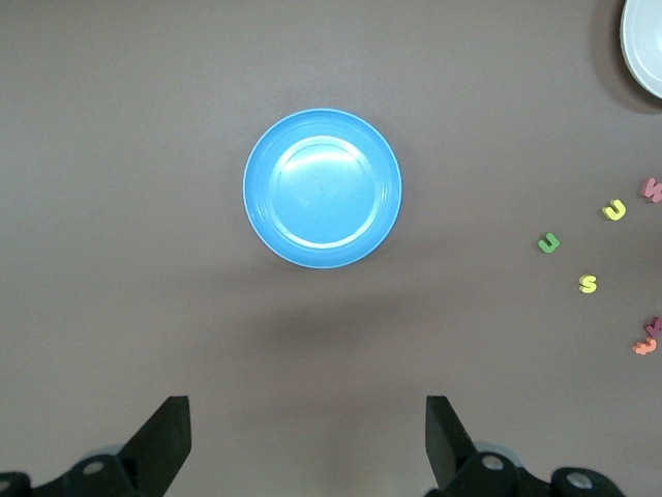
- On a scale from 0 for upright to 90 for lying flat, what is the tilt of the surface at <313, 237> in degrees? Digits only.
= 86
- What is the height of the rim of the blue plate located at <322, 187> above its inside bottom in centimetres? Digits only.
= 1.6
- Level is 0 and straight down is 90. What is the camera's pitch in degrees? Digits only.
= 80
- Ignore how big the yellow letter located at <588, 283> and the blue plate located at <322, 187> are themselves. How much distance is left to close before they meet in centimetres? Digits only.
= 27.9
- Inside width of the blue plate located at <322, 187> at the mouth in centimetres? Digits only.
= 18.6
